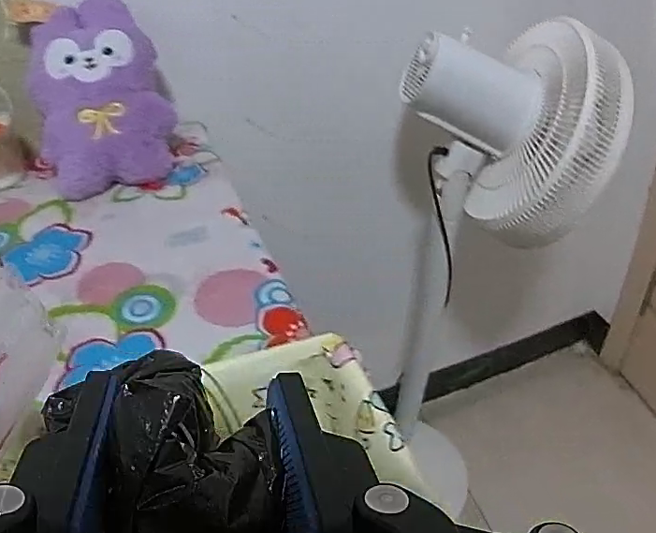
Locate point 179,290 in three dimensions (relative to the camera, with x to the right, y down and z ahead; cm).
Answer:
(-10.9, 1.8, 41.4)

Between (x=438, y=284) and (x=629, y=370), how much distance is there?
75.0 centimetres

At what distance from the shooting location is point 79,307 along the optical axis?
1.307 feet

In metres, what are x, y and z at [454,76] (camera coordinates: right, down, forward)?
(0.146, -0.204, 0.604)

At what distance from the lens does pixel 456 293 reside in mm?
1077

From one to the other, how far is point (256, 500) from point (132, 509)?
0.02m

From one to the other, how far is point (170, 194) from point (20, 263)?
15.8cm

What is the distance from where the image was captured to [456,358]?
3.967ft

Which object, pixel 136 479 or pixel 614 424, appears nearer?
pixel 136 479

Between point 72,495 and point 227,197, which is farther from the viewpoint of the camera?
point 227,197

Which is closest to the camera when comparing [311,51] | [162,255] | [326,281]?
[162,255]

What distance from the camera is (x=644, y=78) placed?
0.96 meters

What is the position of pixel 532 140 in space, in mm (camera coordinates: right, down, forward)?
(242, -139, 631)

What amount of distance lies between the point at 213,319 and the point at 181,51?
398 mm

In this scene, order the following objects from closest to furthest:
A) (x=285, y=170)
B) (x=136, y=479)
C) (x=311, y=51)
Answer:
(x=136, y=479)
(x=311, y=51)
(x=285, y=170)

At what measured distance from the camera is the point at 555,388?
1282 millimetres

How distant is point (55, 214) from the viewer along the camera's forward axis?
0.51 metres

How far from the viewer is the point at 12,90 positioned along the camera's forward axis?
58.0cm

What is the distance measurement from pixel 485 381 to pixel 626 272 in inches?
16.53

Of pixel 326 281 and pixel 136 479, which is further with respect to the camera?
pixel 326 281

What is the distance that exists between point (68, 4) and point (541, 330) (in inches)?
45.41

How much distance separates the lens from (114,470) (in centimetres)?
9.9

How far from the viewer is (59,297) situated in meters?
0.41
